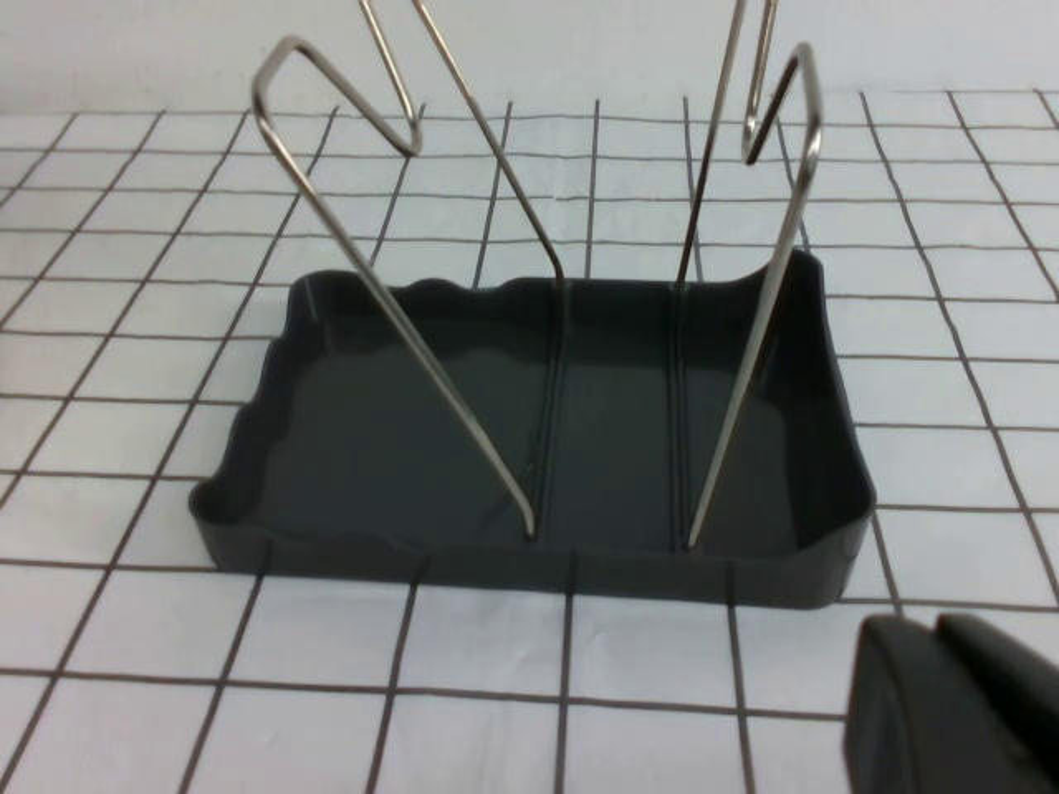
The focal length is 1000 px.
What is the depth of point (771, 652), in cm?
30.4
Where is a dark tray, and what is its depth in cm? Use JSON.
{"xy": [351, 475], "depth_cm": 35.9}
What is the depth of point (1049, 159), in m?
0.530
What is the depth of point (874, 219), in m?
0.488
